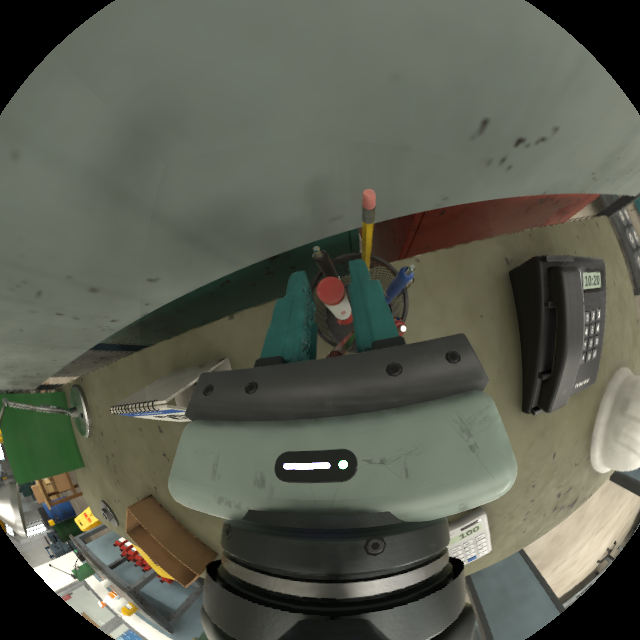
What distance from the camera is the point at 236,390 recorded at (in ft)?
0.22

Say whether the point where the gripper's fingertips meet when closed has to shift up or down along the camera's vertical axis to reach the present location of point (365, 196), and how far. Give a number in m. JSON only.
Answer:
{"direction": "up", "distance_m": 0.040}

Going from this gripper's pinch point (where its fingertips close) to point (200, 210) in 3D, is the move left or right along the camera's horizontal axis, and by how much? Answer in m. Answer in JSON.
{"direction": "left", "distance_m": 0.087}

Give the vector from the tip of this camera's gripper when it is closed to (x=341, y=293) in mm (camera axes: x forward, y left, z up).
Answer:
(-13, -6, -8)

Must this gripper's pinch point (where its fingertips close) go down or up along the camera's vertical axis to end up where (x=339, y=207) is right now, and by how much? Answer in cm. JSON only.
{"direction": "up", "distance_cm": 6.7}

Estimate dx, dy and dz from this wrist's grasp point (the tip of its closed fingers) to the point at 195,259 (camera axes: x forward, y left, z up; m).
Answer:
(0.030, 0.120, 0.030)

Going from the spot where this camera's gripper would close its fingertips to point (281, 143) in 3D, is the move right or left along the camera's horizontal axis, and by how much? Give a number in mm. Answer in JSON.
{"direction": "left", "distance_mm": 28}

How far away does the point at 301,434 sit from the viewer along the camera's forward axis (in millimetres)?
51

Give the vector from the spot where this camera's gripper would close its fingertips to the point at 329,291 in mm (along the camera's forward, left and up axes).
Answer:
(-12, 2, -7)

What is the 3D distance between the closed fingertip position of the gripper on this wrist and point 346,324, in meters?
0.12

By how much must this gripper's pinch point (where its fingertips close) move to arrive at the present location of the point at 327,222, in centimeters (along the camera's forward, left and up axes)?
(3.8, 0.1, 6.2)

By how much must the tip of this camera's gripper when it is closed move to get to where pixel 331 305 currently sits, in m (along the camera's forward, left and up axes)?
(-0.006, 0.000, -0.015)

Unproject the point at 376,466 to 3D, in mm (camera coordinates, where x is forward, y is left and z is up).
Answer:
(41, -12, -31)

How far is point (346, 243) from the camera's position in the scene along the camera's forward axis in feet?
1.14

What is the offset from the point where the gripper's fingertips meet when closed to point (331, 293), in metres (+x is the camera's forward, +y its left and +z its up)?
(-0.012, 0.000, -0.008)

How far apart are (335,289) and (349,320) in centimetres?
10.6

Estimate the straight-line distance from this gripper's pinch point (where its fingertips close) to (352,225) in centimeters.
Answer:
8.8

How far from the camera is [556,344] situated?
0.16 meters
